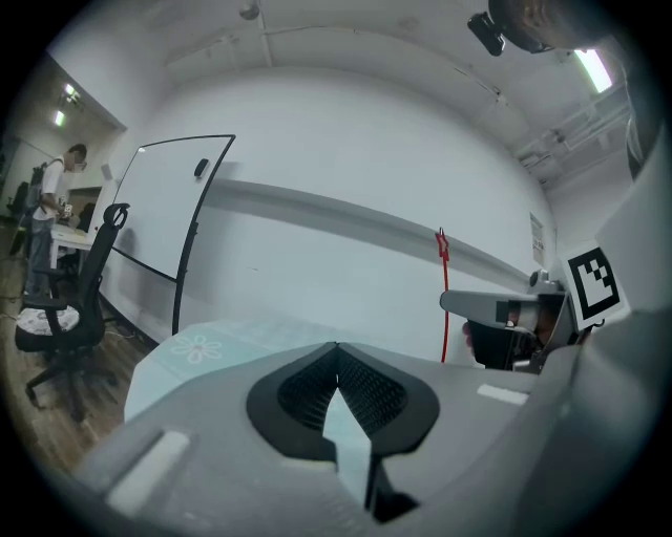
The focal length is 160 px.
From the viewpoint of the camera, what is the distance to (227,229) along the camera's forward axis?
37.68 inches

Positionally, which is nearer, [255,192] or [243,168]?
[243,168]

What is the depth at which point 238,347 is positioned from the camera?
0.45m

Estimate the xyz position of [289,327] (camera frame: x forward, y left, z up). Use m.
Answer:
(0.767, 0.241, -0.318)

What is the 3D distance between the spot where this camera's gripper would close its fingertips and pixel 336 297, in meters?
0.89

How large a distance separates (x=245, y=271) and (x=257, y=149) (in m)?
0.82

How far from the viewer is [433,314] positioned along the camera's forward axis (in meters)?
1.03

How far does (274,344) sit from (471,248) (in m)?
1.36

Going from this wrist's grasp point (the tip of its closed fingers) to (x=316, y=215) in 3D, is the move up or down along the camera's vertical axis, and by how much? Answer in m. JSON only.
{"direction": "up", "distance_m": 0.388}

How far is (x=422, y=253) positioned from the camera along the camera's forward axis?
1.05m

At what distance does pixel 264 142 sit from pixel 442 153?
4.414ft

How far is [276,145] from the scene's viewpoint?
86.3cm

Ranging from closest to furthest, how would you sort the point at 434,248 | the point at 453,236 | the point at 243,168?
1. the point at 243,168
2. the point at 453,236
3. the point at 434,248

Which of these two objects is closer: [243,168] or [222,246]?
[243,168]

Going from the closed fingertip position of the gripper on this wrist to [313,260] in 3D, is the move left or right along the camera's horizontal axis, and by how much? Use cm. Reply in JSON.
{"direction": "left", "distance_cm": 15.1}

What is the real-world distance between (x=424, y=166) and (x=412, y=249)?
61.5cm

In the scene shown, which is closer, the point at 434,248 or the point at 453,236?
the point at 453,236

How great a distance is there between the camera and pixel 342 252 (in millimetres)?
1006

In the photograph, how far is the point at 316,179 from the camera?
0.86 metres

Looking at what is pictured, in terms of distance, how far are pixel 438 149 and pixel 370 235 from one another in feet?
3.10

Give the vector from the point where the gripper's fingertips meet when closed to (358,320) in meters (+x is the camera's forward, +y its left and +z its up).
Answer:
(0.874, -0.136, -0.297)

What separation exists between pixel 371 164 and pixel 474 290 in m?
1.27

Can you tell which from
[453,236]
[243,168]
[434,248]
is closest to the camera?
[243,168]

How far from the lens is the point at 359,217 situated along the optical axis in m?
1.03

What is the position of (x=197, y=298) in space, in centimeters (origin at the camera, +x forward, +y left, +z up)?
(90.5, 98.3, -23.0)

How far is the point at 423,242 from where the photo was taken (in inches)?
41.54

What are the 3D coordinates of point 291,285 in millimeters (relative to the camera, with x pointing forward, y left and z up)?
(967, 281, -123)
